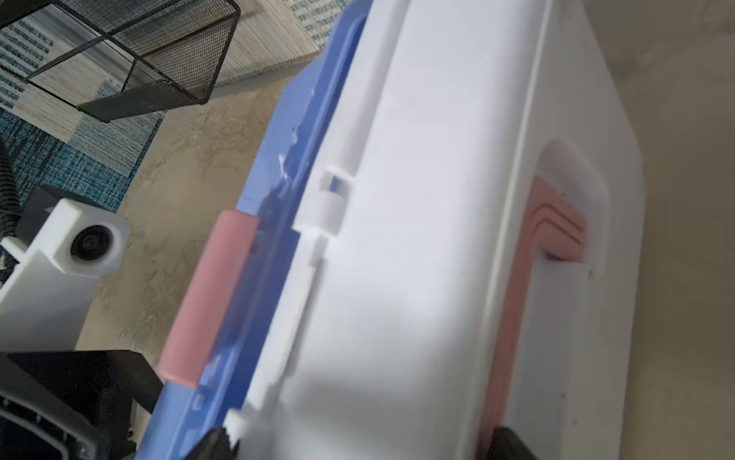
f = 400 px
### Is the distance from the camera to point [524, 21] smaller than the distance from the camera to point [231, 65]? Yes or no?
yes

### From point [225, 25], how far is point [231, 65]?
I'd say 14.8 cm.

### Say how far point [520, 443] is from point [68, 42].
That's roughly 87.5 cm.

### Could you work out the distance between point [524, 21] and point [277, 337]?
10.2 cm or so.

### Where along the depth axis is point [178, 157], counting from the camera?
I'd say 62.6 cm.

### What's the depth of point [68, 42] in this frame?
Close to 67.4 cm.

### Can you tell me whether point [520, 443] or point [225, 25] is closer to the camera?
Point [520, 443] is nearer.

